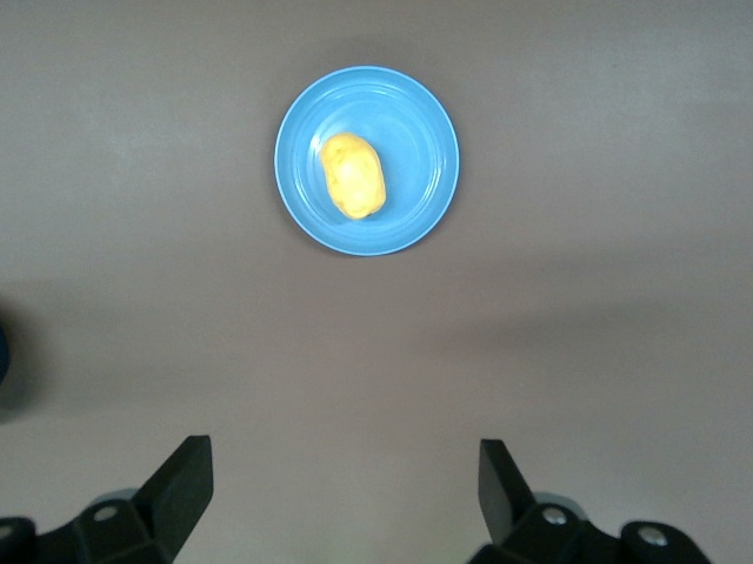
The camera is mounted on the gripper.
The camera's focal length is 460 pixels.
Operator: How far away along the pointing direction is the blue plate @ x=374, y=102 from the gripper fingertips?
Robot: 35.7 cm ahead.
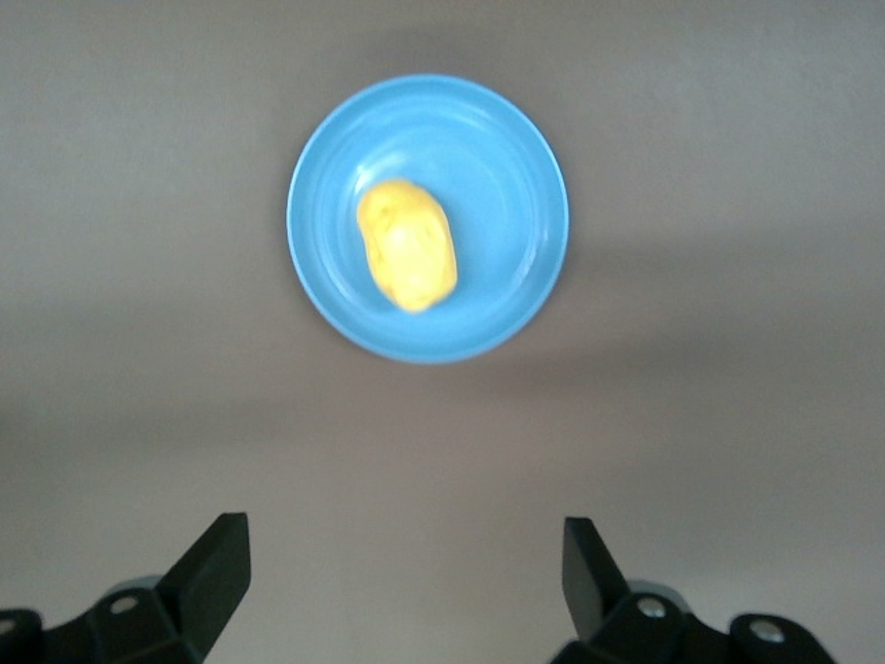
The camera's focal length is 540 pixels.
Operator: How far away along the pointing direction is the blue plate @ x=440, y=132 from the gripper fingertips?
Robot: 23.5 cm ahead.
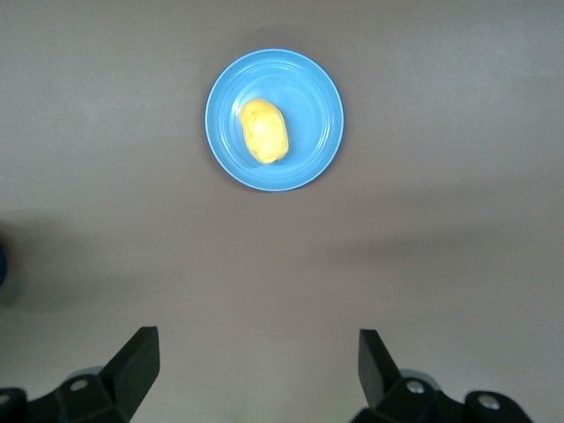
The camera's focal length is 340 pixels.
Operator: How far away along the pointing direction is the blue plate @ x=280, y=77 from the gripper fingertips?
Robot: 35.6 cm ahead.
